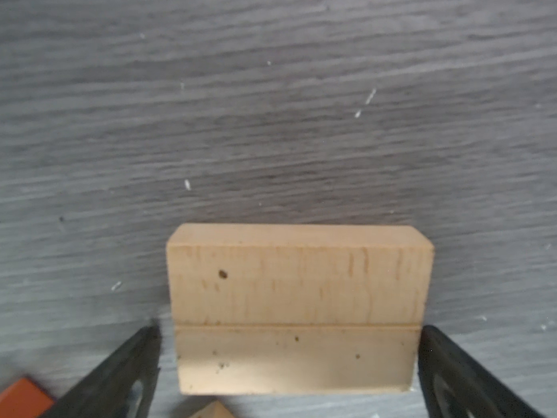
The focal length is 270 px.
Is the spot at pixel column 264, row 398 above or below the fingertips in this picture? Below.
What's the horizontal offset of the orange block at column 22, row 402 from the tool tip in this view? 0.089 m left.
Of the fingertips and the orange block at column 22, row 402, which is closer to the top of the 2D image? The fingertips.
